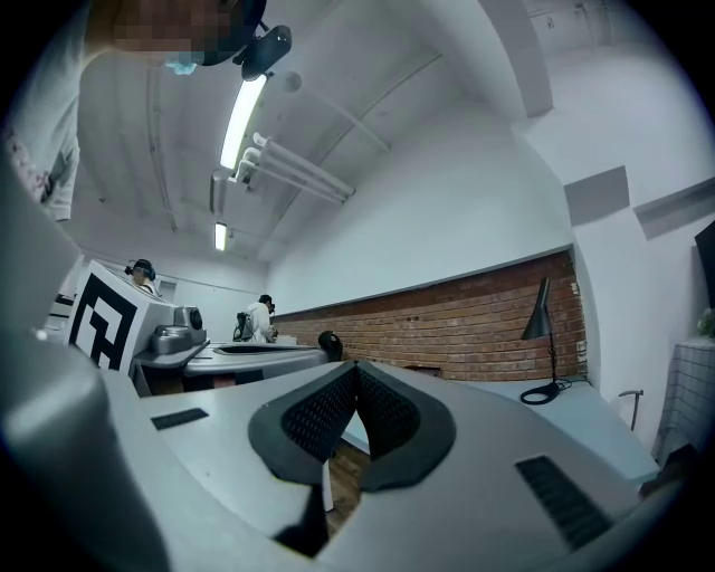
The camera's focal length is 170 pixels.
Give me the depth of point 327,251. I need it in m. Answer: 2.27 m.
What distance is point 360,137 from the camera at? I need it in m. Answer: 1.67 m.
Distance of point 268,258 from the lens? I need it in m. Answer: 4.72 m.
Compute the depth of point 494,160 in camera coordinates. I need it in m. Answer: 0.82 m.
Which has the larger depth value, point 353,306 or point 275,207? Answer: Point 275,207.
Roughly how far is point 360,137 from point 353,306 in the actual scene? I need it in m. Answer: 2.01 m.
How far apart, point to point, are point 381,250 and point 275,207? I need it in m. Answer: 2.42 m.
